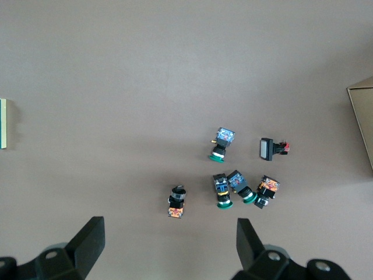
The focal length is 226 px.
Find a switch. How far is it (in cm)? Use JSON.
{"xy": [3, 123], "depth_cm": 53.1}
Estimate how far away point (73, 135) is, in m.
0.545
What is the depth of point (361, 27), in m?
0.498
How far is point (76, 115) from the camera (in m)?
0.538
